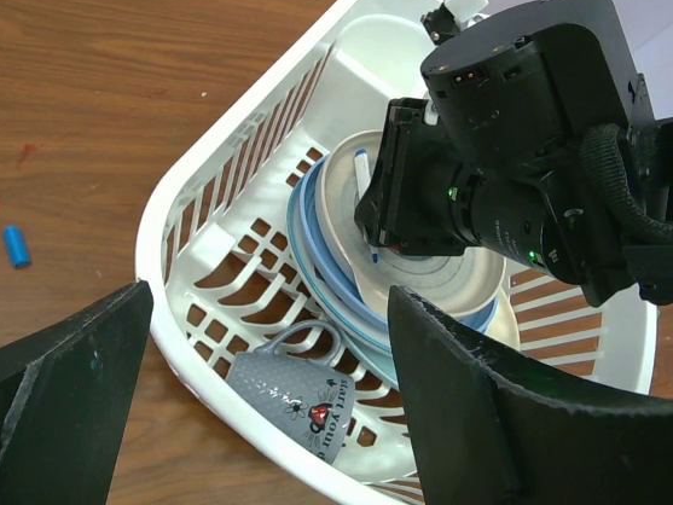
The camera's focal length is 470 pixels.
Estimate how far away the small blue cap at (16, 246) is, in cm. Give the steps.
True size ≈ 3.4 cm
Edges: (9, 226), (23, 267)
Apparent size = √((23 - 9)² + (267 - 226)²) = 43 px
Distance = focal length · true size / apparent size = 470 · 3.4 / 43 = 37.2 cm
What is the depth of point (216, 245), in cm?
36.3
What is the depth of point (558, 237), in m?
0.20
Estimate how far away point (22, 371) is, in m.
0.08
